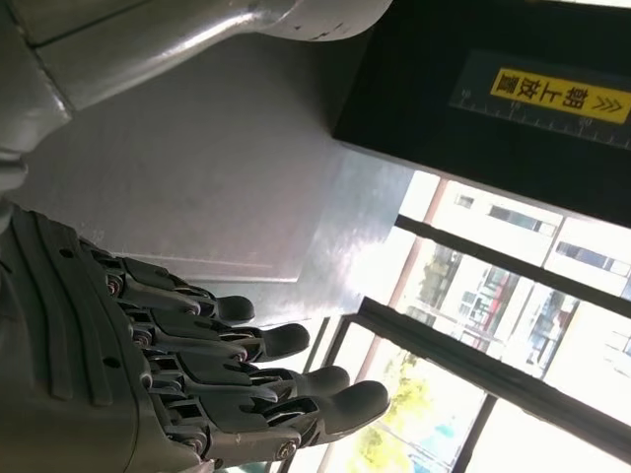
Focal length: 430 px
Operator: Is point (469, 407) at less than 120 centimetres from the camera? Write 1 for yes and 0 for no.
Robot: 0
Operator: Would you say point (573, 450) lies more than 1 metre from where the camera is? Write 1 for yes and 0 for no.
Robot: 1
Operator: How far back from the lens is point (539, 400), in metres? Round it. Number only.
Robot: 2.40
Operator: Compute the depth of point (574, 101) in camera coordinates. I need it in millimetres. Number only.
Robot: 333
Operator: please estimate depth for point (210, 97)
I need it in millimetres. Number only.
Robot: 271
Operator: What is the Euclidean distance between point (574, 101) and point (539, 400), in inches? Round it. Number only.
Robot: 100
